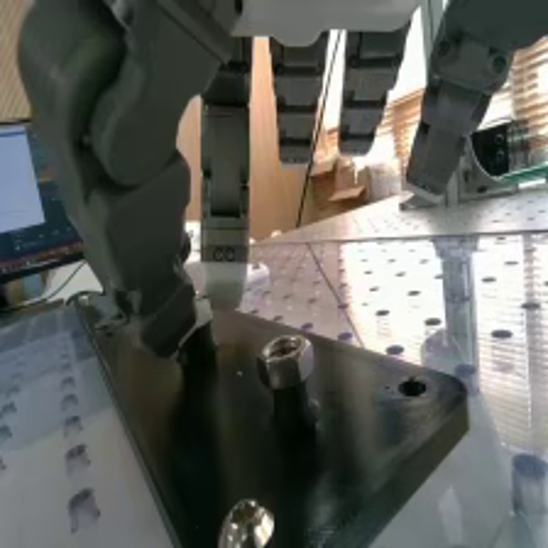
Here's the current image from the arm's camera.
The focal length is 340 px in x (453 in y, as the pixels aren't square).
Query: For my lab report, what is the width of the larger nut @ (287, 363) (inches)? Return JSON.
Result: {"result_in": 0.5}
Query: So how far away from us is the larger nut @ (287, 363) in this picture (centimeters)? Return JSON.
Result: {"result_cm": 7.7}
